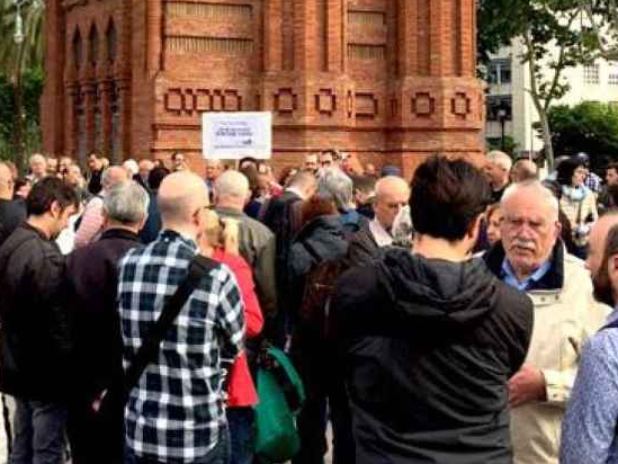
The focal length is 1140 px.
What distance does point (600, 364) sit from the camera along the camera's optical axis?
3.61 metres

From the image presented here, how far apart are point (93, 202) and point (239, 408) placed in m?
3.19

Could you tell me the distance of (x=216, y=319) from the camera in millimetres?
4963

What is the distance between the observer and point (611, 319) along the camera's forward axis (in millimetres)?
3710

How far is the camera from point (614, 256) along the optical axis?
3764 millimetres

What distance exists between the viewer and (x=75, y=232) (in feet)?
34.6

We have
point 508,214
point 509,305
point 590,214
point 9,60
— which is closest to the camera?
point 509,305

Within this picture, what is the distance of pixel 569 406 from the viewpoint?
3.73 meters

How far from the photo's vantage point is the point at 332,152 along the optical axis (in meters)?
20.7

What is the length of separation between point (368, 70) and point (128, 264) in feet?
73.1

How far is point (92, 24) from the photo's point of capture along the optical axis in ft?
94.6

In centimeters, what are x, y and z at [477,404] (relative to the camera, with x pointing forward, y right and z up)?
(362, 53, -55)

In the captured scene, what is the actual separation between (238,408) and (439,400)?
10.6 ft

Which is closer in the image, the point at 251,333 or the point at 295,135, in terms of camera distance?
the point at 251,333

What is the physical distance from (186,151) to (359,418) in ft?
71.7

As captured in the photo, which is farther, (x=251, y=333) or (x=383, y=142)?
(x=383, y=142)

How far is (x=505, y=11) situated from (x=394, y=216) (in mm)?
44830

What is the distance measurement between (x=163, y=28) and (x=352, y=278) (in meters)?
22.3

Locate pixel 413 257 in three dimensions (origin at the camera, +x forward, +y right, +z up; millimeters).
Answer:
(3569, 325, -79)

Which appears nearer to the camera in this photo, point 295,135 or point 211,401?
point 211,401

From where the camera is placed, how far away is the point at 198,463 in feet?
16.3

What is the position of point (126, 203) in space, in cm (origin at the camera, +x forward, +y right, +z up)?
(573, -92, 15)

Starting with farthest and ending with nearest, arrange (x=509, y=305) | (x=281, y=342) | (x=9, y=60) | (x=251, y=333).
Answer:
(x=9, y=60) → (x=281, y=342) → (x=251, y=333) → (x=509, y=305)
